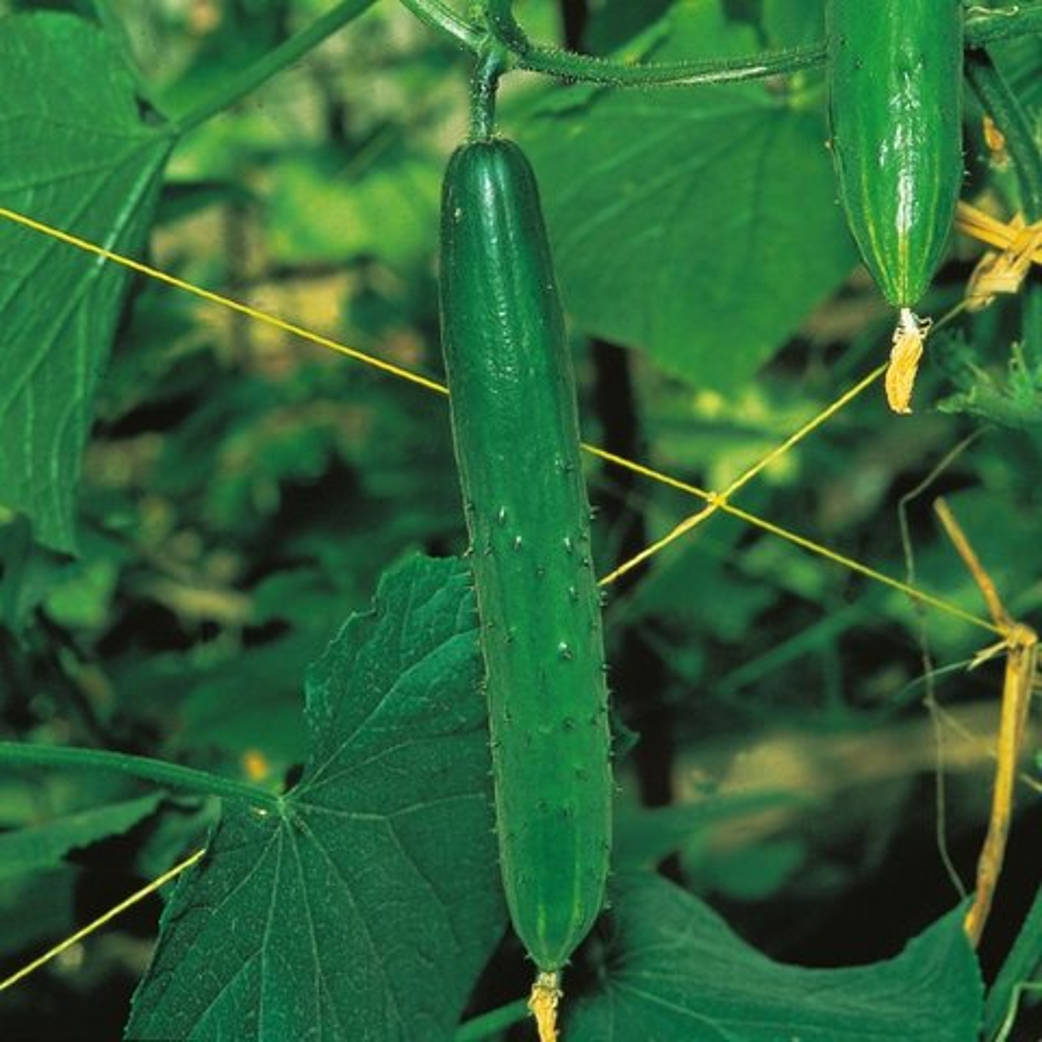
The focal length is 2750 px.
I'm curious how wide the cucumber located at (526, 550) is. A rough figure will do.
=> 28 mm
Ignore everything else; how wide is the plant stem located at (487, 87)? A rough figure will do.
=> 6 mm
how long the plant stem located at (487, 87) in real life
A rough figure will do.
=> 26 mm
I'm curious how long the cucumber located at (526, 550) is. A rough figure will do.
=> 217 mm
